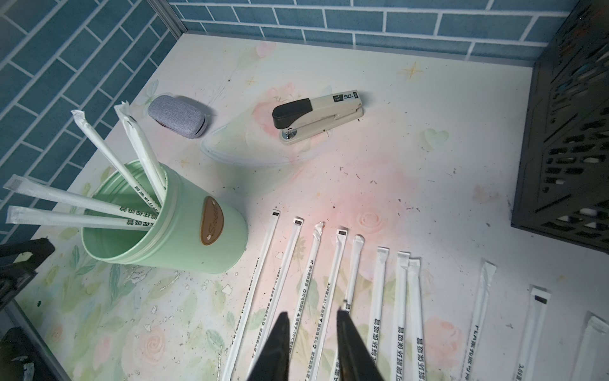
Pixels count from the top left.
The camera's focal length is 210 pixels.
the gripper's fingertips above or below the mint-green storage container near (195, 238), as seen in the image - below
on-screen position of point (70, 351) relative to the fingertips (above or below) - below
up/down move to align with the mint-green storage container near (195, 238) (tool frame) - down: 6 cm
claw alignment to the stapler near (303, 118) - left: 1 cm, then up: 4 cm
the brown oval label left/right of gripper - left
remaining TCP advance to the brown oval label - 17 cm
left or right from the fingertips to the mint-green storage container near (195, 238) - left
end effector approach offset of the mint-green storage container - 14 cm
